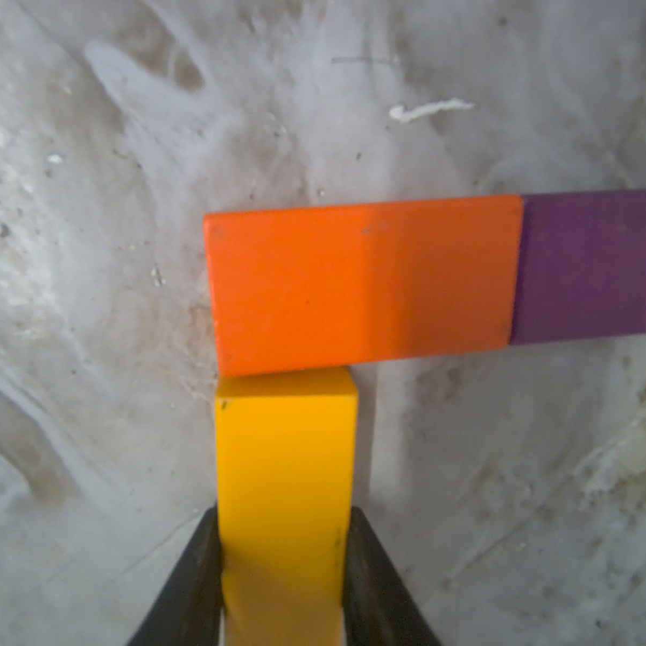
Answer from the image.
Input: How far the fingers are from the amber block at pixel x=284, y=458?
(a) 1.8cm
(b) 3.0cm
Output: (b)
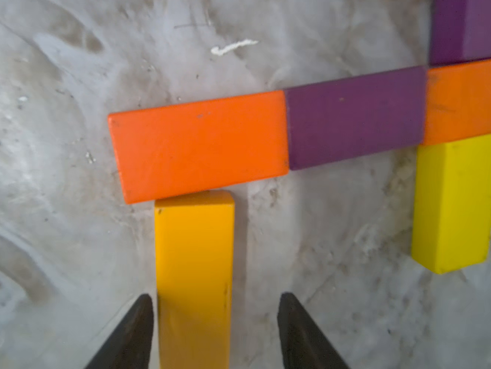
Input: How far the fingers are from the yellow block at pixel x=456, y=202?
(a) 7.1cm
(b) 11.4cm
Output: (b)
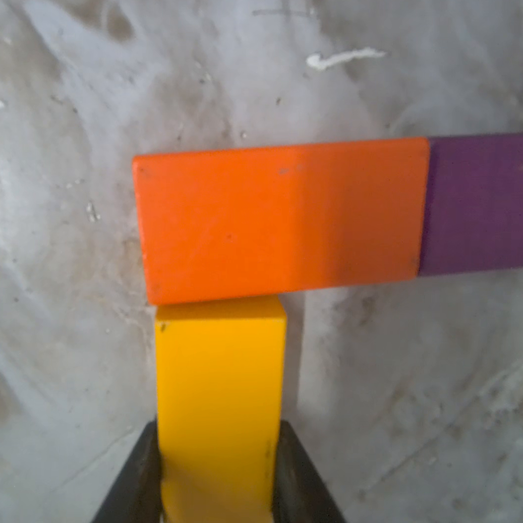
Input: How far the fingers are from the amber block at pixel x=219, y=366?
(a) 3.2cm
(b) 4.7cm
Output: (a)
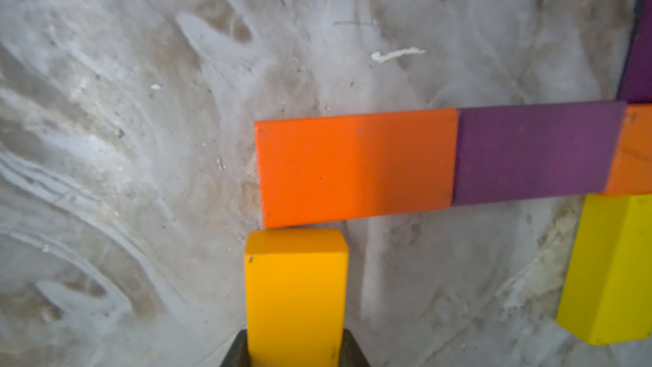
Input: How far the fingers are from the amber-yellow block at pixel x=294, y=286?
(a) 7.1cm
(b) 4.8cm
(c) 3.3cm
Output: (c)
